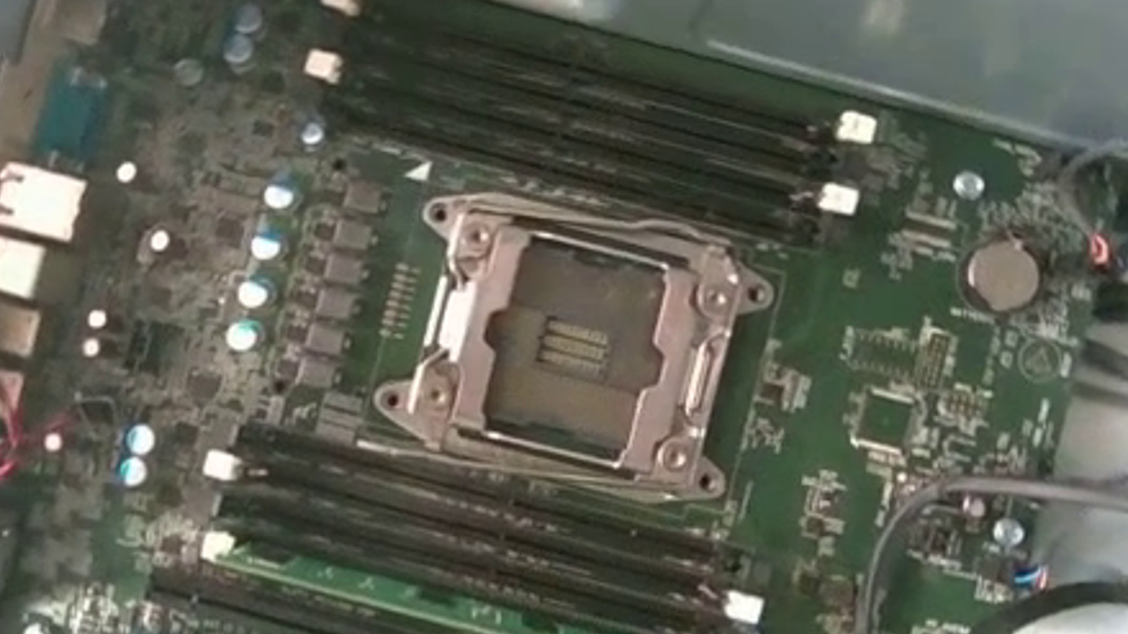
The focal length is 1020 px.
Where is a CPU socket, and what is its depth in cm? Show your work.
Pixel: (579, 332)
Edges: (436, 309), (718, 380)
Size in pixels = sqrt((718 - 436)**2 + (380 - 309)**2) = 291 px
Real size ~ 8.4 cm
Distance = focal length * real size / size in pixels = 1020 * 8.4 / 291 = 29.4 cm
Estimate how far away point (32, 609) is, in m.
0.297
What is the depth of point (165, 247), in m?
0.288
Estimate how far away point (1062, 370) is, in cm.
29.5
